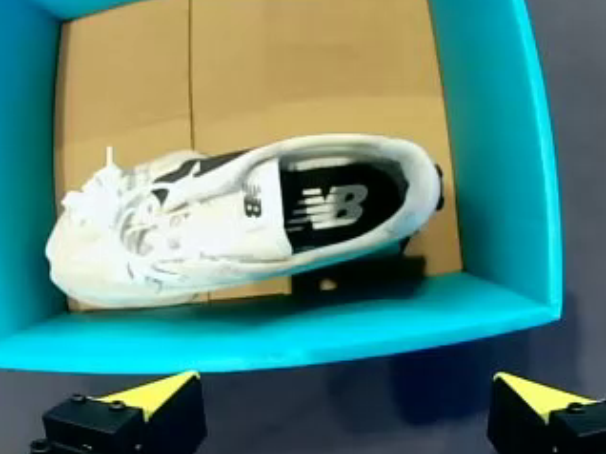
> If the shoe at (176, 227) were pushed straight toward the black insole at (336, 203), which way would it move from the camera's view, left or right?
right
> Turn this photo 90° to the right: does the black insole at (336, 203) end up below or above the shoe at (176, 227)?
below
